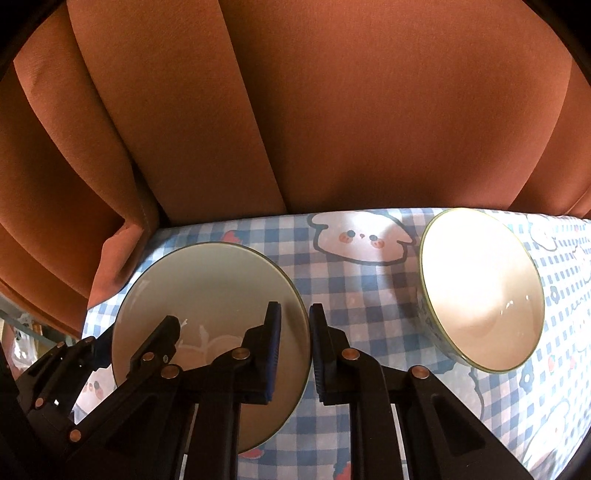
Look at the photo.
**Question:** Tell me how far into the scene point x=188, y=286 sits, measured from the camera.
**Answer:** roughly 0.139 m

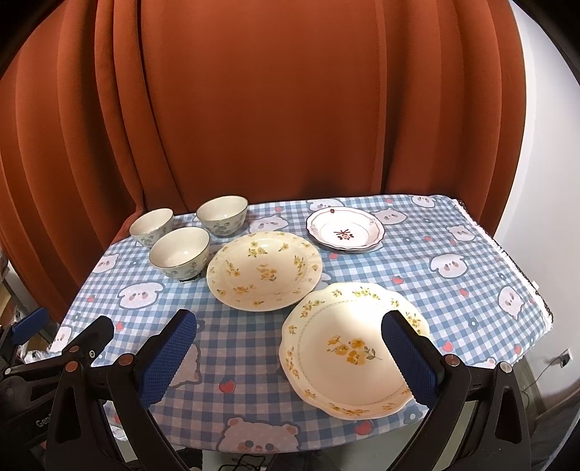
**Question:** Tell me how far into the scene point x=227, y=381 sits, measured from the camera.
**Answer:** roughly 0.256 m

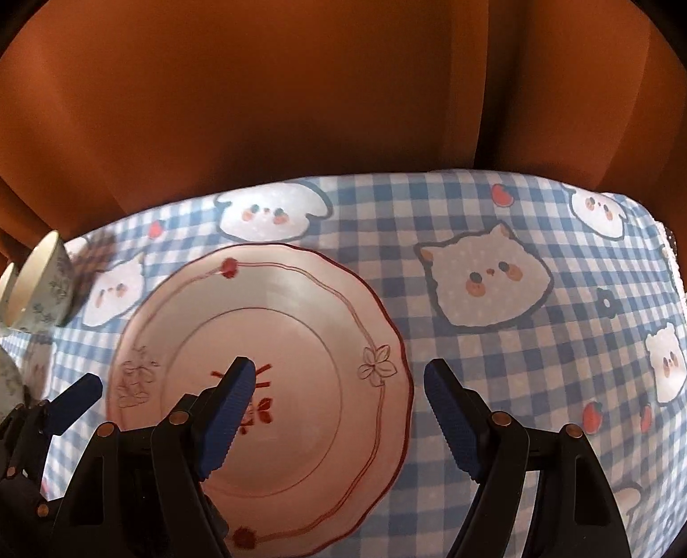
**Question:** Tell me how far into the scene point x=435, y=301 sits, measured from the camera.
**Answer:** roughly 0.167 m

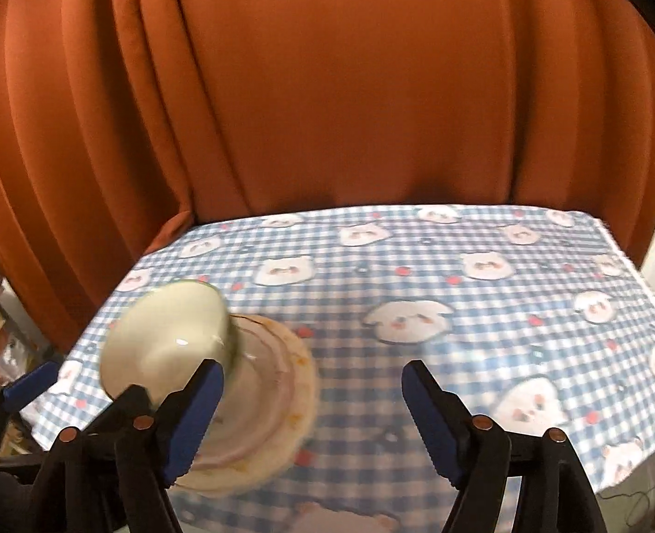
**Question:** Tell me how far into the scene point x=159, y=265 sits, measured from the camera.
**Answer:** roughly 0.524 m

